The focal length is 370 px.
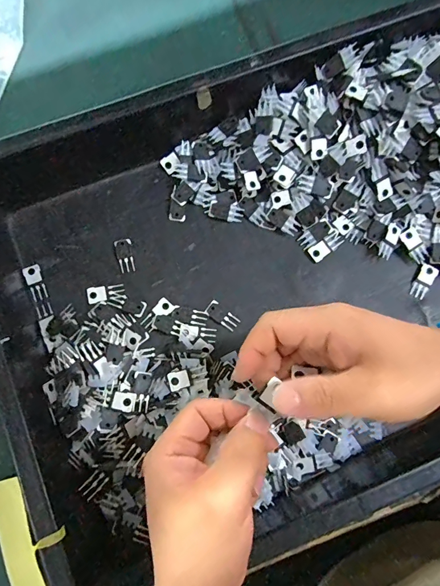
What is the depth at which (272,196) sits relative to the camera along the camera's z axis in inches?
14.60

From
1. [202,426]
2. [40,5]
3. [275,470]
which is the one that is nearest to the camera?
[202,426]

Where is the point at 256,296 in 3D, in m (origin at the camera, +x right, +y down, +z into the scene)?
(0.036, 0.004, 0.360)

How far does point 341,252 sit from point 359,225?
0.034 m

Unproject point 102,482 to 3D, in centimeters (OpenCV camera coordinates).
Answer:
(-9.8, 15.9, 30.1)

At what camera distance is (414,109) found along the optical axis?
322mm

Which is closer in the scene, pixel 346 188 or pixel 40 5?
pixel 346 188

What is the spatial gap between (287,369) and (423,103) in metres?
0.251

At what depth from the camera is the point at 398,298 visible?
361 millimetres

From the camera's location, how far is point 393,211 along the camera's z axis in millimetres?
360

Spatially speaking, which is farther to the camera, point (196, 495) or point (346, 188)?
point (346, 188)

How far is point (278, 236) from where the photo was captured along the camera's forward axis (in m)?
0.372

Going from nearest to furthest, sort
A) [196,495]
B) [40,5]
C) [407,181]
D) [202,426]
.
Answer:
[196,495] < [202,426] < [407,181] < [40,5]

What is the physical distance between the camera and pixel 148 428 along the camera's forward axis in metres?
0.304

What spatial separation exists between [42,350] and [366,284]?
310 mm

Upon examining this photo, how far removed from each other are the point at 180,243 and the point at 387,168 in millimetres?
203

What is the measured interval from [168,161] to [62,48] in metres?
0.193

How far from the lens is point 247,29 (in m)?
0.444

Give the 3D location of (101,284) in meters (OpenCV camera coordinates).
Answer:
(-0.113, -0.006, 0.358)

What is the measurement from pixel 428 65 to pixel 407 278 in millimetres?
182

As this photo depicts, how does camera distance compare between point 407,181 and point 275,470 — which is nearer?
point 275,470

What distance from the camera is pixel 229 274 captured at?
0.366m

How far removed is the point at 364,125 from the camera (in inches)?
13.34
